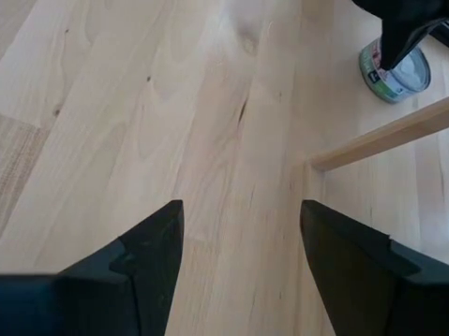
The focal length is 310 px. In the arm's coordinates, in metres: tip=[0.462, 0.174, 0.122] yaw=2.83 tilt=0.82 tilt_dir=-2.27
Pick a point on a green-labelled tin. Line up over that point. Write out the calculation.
Green-labelled tin: pixel (397, 83)
Going straight down, the gripper lands at: (158, 255)
Gap right in the image ≈ 0.270 m
Gap up in the image ≈ 0.207 m
Image right, in the arm's axes = (cos(yaw), sin(yaw)) = (cos(2.83), sin(2.83)) = (-0.952, 0.307)
Image up, in the arm's axes = (-sin(yaw), cos(yaw)) = (-0.307, -0.952)
Move = gap right × image right + gap up × image up = 0.270 × (-0.952, 0.307) + 0.207 × (-0.307, -0.952) = (-0.321, -0.114) m
Goal = tip + move = (0.462, 0.174) + (-0.321, -0.114) = (0.141, 0.060) m
Length of the move = √((-0.321)² + (-0.114)²) = 0.341 m
Lined up before moving (within 0.02 m)? 0.341 ≥ 0.02, so no
